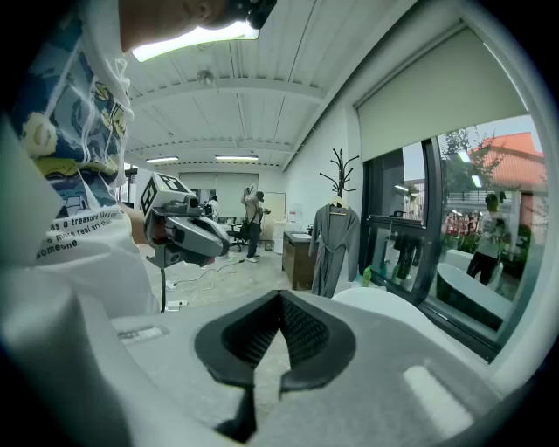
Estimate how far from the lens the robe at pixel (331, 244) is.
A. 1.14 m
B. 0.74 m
A
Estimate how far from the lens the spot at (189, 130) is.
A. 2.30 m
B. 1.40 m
A
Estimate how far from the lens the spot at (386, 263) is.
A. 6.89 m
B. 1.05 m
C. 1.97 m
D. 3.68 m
B
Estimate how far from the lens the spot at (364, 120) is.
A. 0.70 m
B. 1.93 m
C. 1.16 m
C
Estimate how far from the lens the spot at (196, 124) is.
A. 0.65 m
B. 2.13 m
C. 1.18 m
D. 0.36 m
B
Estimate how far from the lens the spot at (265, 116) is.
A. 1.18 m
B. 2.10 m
B
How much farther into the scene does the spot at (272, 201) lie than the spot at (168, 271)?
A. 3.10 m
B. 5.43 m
A
